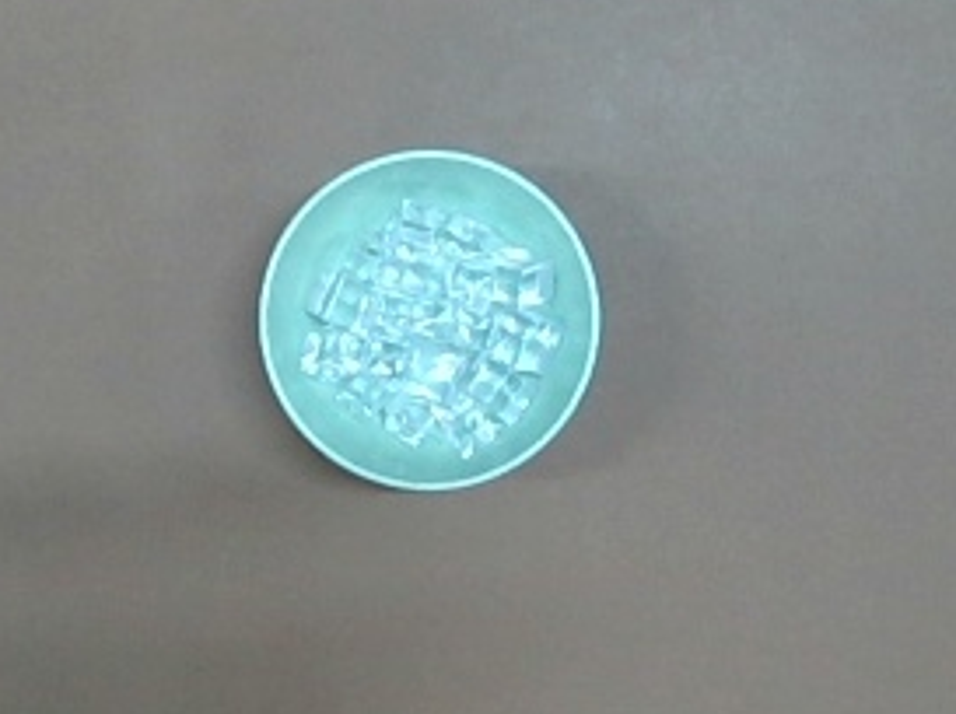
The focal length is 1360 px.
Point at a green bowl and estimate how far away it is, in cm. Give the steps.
Location: (460, 183)
Opposite edges: (260, 320), (600, 320)
Apparent size = 600 - 260 = 340 px
True size ≈ 13.7 cm
Depth = focal length * true size / apparent size = 1360 * 13.7 / 340 = 54.8 cm
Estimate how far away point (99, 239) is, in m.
0.59
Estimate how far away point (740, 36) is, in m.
0.57
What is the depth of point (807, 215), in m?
0.58
